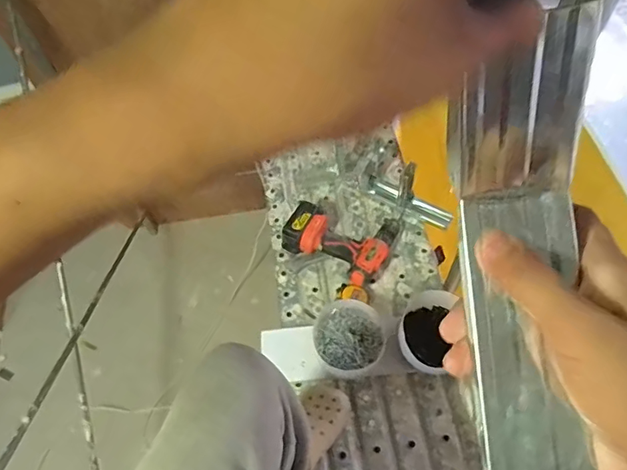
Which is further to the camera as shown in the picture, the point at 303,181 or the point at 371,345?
the point at 303,181

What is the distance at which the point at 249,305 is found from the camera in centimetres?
248.8

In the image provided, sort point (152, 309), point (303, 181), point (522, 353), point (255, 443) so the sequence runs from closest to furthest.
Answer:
point (522, 353)
point (255, 443)
point (303, 181)
point (152, 309)

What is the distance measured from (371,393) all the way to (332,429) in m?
0.116

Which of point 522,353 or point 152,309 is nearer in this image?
point 522,353

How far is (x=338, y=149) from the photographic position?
131.0 cm

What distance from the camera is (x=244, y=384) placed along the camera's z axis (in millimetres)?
520

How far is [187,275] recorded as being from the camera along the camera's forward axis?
2345 mm

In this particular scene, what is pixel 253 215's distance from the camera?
234.9 cm

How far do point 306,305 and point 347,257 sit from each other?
14.5 cm

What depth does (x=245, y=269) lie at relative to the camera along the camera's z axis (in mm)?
2378

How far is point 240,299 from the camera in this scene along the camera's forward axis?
244.8 cm

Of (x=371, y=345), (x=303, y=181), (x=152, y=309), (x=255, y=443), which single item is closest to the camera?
(x=255, y=443)

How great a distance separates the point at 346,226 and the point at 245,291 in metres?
1.345

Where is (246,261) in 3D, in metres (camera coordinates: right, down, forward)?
(-0.323, 0.127, 2.369)

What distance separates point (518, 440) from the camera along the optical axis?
0.736ft

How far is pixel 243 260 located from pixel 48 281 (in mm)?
945

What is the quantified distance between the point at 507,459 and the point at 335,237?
0.980 meters

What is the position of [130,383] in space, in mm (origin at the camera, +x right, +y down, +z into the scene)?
(-840, 678, 2248)

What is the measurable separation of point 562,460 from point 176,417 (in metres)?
0.392

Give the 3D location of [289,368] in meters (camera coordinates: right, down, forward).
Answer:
(-0.050, 0.280, 1.030)

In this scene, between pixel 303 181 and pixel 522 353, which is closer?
pixel 522 353

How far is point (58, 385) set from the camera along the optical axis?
2.050 metres
